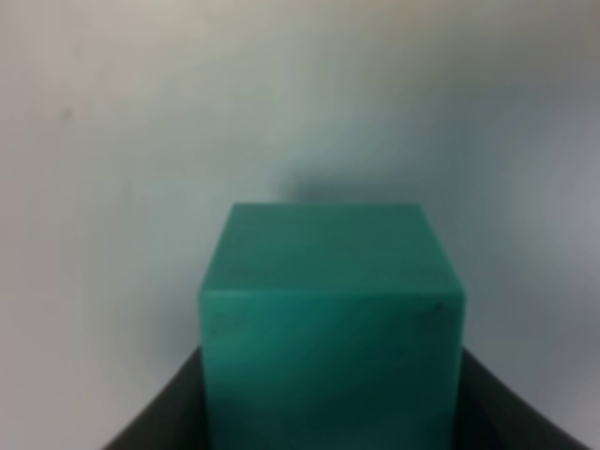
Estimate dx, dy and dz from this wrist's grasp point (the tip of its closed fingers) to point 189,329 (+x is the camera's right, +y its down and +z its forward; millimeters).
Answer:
(-39, 1, 60)

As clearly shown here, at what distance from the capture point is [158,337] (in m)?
0.180

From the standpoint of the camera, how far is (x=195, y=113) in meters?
0.156

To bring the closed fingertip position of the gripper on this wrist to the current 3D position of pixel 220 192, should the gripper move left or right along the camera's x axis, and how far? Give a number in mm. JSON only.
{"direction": "left", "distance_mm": 27}

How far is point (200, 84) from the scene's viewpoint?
15.4 centimetres

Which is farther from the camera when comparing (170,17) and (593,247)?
(593,247)

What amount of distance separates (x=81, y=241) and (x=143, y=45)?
60 mm

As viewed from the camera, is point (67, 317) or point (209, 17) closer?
point (209, 17)

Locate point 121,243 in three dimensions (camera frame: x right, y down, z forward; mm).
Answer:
(-52, 4, 168)

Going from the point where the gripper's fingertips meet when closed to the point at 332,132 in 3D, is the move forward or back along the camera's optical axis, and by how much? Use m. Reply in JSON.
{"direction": "forward", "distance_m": 0.040}

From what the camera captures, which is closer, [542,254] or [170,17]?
[170,17]

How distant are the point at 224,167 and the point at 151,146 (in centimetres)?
2.1

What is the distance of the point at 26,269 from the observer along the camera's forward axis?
0.169m

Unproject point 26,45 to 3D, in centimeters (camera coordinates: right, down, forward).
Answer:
(-7.0, -4.7, 14.7)

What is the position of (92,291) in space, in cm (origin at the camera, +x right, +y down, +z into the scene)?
(-6.3, 1.9, 17.3)

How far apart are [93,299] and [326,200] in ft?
0.255

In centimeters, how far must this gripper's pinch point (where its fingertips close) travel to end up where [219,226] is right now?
6.4

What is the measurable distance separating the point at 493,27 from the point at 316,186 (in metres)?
0.064

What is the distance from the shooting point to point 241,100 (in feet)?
0.511

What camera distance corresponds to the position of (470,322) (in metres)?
0.184

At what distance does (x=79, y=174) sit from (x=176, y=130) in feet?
0.100

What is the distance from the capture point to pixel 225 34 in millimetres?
150

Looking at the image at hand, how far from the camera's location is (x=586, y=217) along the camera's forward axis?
17.4 centimetres

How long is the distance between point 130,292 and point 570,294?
0.456ft

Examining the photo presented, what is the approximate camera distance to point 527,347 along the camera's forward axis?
0.109 metres
